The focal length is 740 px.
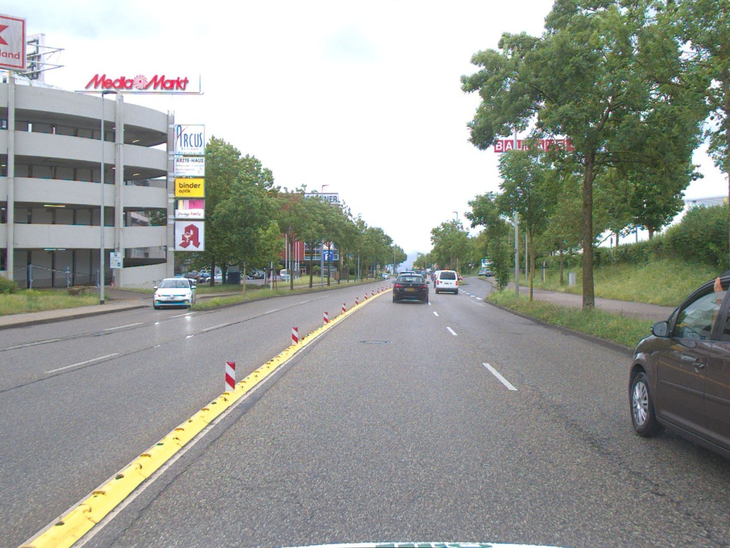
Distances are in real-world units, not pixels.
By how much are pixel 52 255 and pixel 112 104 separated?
11271 mm

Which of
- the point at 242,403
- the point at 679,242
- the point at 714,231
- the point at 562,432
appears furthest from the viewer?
the point at 679,242

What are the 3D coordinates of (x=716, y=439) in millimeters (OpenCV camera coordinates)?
(2679, 1205, 5512)

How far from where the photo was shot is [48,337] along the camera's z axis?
20.3 meters

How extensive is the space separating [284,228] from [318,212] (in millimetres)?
3305

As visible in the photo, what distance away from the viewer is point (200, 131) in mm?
60745

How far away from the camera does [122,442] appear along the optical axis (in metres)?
6.77

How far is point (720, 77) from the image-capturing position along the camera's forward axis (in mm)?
11794

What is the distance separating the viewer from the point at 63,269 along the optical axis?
54899mm

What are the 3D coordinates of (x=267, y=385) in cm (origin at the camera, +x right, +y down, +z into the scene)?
(-131, 143, 1001)

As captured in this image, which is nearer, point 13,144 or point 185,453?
point 185,453

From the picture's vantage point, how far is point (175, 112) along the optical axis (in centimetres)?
6068

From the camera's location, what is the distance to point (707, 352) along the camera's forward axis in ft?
19.4

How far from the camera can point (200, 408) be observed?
8.53 metres

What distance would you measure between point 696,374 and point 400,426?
285 cm

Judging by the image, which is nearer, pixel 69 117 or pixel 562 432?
pixel 562 432

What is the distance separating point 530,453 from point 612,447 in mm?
801

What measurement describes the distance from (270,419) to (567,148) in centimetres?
2007

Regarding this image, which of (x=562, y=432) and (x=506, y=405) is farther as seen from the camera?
(x=506, y=405)

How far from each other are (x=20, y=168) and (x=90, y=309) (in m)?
24.8

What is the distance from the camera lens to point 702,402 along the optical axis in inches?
229

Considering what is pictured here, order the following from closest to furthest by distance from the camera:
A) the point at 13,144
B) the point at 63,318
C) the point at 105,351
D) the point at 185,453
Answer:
1. the point at 185,453
2. the point at 105,351
3. the point at 63,318
4. the point at 13,144

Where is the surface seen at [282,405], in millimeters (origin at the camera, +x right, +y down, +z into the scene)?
(-961, 1455, 8634)
